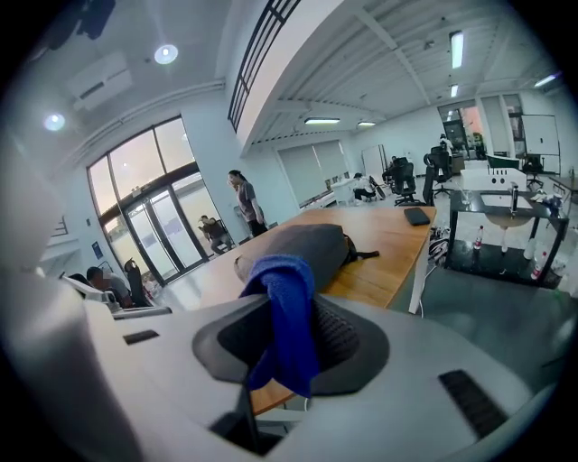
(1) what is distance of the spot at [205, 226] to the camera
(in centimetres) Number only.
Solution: 319.2
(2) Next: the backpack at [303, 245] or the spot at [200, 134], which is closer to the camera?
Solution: backpack at [303, 245]
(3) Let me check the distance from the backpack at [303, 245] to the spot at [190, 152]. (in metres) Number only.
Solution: 4.766
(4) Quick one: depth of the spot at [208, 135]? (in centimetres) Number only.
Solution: 317.2
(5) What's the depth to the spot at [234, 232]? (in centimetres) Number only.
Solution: 378.0
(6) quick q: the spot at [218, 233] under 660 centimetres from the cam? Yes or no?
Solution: Yes.
